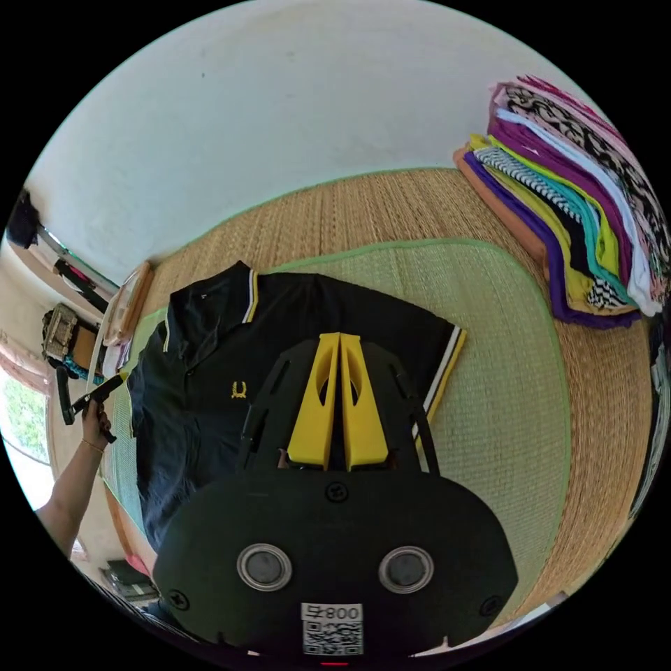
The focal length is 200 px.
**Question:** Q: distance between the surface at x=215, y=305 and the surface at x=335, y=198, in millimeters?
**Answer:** 328 millimeters

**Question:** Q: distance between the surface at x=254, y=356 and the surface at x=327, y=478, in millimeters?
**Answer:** 248 millimeters

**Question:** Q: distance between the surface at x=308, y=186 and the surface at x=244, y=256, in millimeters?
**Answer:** 246 millimeters

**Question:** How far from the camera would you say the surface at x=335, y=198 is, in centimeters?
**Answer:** 35.2 centimeters

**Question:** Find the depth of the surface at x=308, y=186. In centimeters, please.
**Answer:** 39.8 centimeters

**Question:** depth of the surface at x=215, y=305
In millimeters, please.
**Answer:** 329 millimeters

